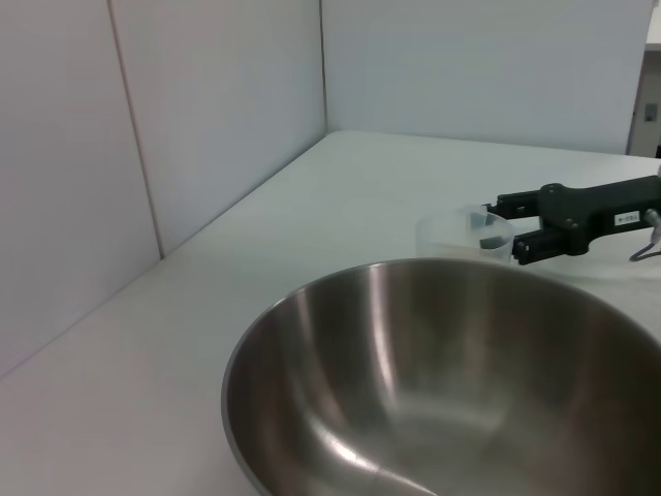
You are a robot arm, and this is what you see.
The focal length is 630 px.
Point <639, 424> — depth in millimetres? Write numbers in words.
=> three hundred twenty-seven millimetres
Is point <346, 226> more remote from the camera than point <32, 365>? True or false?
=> true
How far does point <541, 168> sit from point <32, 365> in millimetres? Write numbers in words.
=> five hundred sixty-eight millimetres
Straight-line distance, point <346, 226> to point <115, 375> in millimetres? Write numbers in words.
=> two hundred seventy-seven millimetres
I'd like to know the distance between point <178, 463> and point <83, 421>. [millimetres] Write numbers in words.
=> eighty-one millimetres
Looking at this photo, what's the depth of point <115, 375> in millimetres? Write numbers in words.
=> four hundred fifty-six millimetres
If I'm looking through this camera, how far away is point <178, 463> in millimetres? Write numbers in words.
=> three hundred eighty-two millimetres
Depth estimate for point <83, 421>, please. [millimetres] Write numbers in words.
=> four hundred eighteen millimetres
